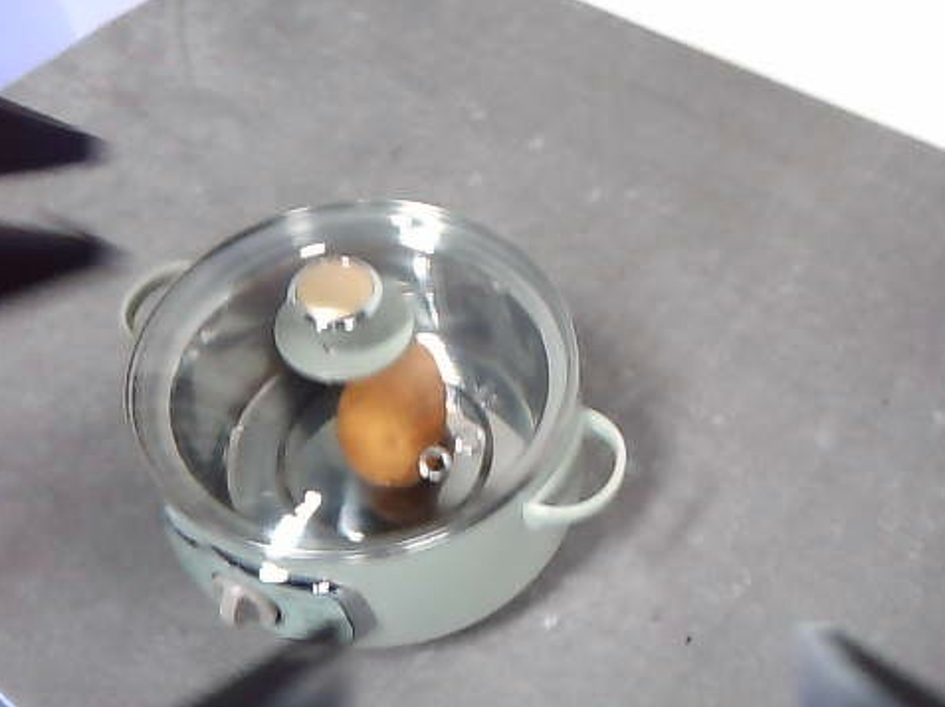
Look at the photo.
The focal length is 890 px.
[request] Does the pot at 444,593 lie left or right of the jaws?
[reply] Left!
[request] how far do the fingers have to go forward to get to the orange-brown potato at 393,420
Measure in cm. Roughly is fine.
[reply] Close to 36 centimeters.
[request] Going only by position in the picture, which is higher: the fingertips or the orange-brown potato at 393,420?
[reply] In the picture, the orange-brown potato at 393,420 appears higher than the fingertips.
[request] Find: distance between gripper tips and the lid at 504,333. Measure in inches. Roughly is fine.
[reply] It measures 17 inches.
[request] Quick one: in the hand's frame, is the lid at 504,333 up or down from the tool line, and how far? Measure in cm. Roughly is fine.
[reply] The gripper should go 5 centimeters down.
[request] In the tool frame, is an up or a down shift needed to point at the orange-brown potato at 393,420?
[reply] Move the gripper down.
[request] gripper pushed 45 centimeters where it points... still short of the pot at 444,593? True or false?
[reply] False.
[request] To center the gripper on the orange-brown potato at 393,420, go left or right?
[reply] Left.
